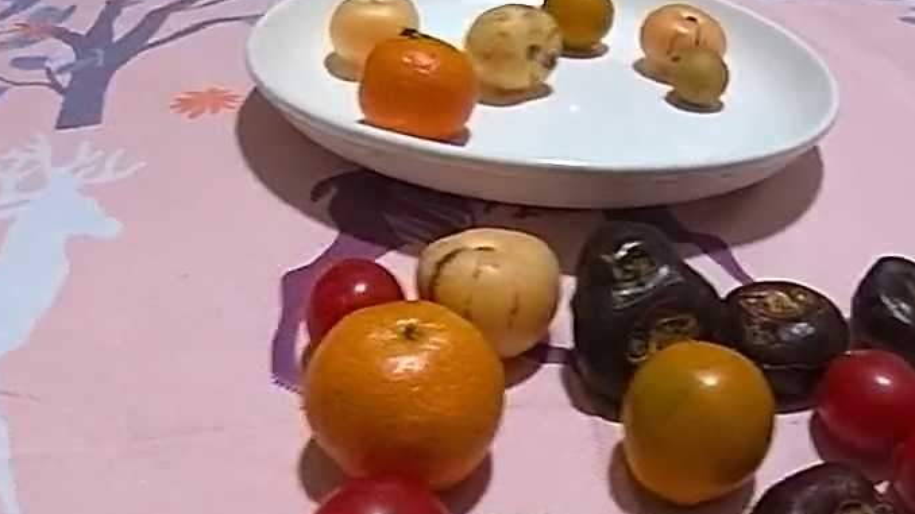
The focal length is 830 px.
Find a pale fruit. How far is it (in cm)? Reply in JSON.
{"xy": [500, 282], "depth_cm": 21.6}
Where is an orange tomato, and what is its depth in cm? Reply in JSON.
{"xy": [417, 81], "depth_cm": 28.9}
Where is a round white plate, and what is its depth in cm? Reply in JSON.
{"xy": [605, 135], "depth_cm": 33.3}
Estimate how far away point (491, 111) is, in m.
0.343
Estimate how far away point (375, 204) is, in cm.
29.3
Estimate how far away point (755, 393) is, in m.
0.189
